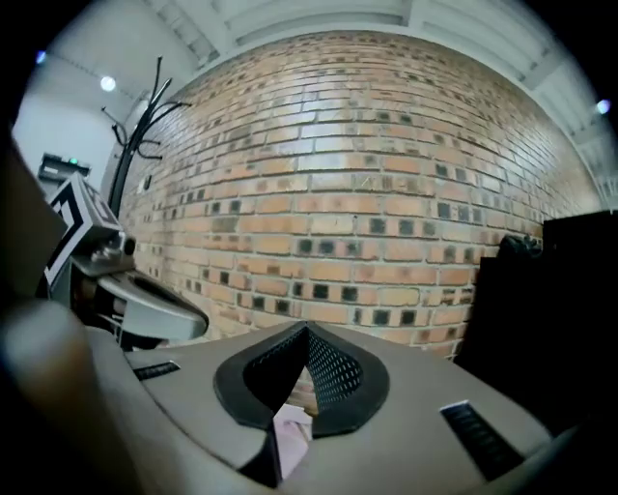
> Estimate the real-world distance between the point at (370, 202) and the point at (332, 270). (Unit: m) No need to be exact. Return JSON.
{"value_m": 0.21}
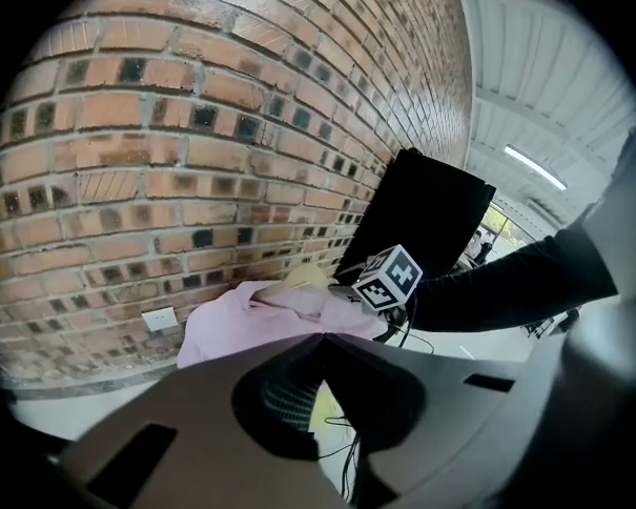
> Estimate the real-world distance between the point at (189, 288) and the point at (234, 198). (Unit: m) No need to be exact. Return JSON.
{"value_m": 0.26}
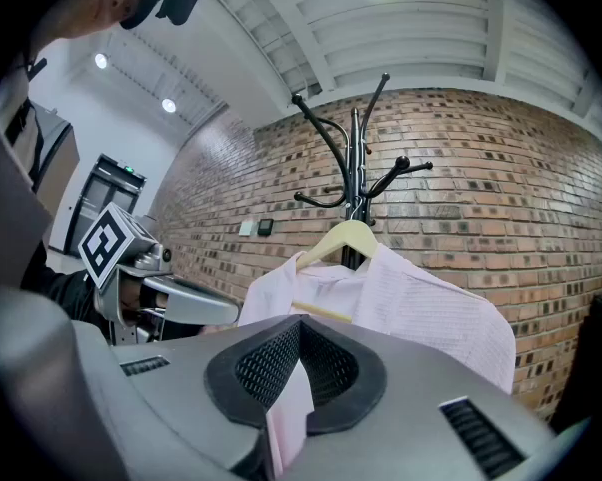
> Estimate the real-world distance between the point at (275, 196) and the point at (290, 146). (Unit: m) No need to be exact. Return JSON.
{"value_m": 0.41}
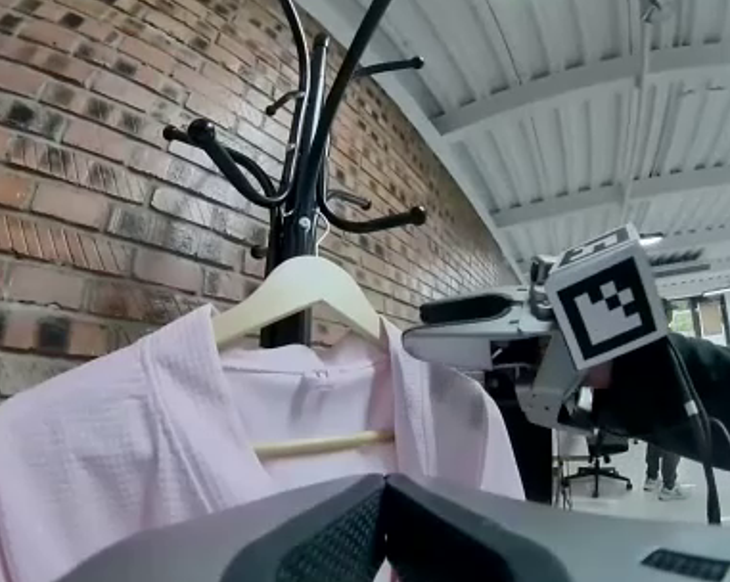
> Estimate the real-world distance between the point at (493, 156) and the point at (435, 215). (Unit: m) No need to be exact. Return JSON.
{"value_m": 1.34}
